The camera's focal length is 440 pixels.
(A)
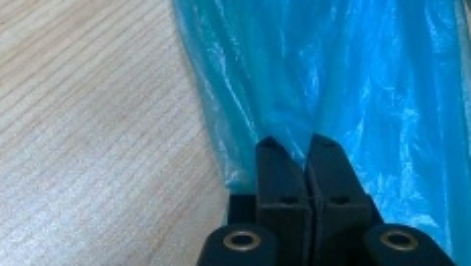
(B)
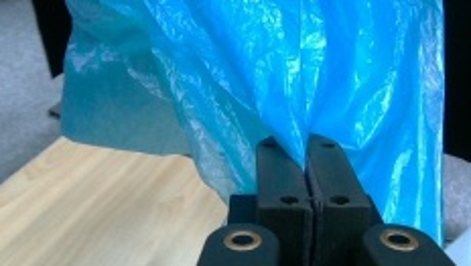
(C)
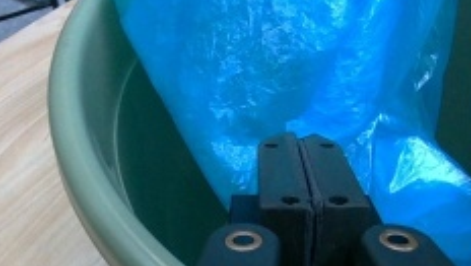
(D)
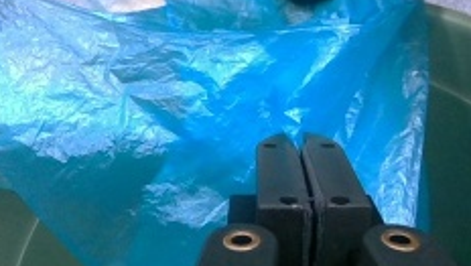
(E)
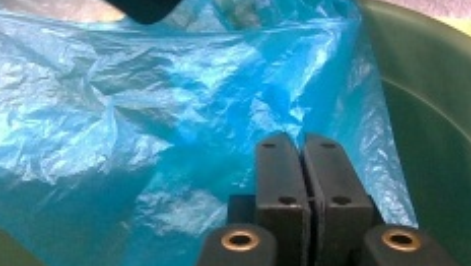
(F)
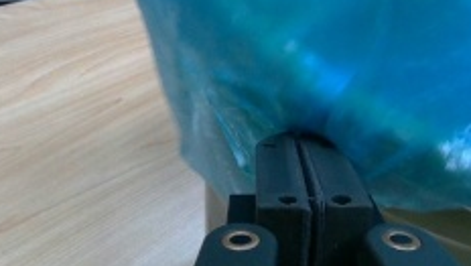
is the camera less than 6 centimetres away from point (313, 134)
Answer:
no
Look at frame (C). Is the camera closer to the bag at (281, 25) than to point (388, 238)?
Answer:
no
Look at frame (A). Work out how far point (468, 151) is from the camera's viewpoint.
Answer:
approximately 10 centimetres
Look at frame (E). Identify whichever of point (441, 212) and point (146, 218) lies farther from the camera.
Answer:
point (441, 212)
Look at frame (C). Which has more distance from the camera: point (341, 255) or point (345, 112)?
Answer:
point (345, 112)
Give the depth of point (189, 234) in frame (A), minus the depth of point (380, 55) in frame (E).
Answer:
-8 centimetres
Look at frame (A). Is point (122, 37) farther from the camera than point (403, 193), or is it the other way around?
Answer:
point (122, 37)
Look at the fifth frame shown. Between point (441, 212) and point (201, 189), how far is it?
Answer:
approximately 11 centimetres
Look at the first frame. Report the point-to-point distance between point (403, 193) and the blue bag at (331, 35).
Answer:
approximately 4 centimetres
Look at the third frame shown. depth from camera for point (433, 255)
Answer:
approximately 7 centimetres
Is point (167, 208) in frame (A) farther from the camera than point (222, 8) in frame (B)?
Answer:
no
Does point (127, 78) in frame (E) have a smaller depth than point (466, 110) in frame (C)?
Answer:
yes
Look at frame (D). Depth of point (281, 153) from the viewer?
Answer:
approximately 10 centimetres
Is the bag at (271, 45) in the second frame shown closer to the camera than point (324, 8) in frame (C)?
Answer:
yes
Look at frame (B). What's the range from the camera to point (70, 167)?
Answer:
approximately 52 centimetres
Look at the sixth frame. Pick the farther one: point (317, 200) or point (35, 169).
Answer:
point (35, 169)
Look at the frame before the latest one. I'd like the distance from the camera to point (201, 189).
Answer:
approximately 13 centimetres
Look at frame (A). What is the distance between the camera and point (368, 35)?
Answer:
approximately 11 centimetres
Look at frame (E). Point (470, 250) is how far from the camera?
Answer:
approximately 17 centimetres
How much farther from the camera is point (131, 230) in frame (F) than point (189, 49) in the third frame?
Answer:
15 centimetres
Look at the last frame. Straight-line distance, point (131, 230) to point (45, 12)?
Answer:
approximately 29 centimetres
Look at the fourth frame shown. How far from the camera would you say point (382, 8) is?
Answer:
approximately 16 centimetres
